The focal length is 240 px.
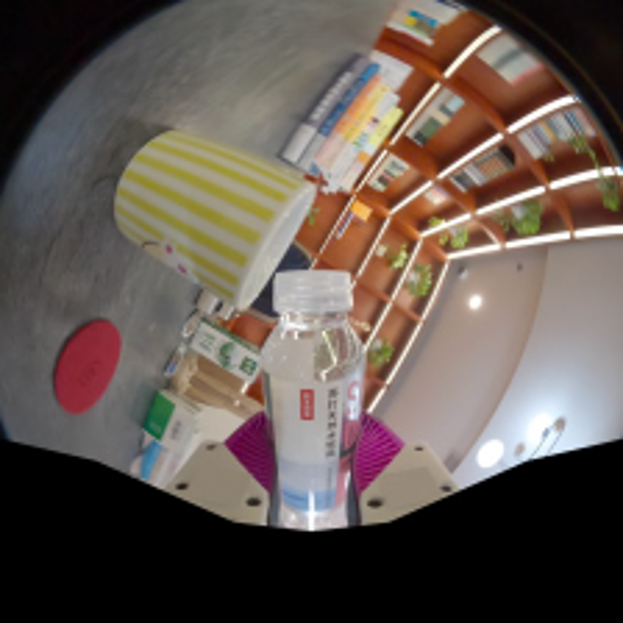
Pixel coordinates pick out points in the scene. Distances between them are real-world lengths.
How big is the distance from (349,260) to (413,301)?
2.826ft

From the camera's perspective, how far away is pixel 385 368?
255.2 centimetres

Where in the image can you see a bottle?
(315,390)

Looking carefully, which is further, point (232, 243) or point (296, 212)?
point (296, 212)

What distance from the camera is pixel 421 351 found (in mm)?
2383

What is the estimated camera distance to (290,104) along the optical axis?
19.4 centimetres

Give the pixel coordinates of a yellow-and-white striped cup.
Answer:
(215, 212)

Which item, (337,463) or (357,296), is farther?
(357,296)

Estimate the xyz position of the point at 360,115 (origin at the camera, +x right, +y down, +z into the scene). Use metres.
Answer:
(0.075, -0.308, 0.284)

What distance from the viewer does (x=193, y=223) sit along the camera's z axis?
0.087 metres

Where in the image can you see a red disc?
(90, 362)

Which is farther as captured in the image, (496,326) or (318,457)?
(496,326)

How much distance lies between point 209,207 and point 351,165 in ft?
1.175

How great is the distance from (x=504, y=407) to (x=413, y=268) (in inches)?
67.48

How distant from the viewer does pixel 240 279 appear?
9.5cm

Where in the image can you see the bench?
(84, 196)

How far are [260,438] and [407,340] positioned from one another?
8.535 ft

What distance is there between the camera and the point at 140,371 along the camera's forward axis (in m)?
0.225

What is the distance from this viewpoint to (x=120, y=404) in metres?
0.191

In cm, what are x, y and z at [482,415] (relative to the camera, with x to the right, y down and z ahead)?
(122.9, 76.6, 130.4)

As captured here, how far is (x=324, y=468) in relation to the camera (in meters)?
0.099
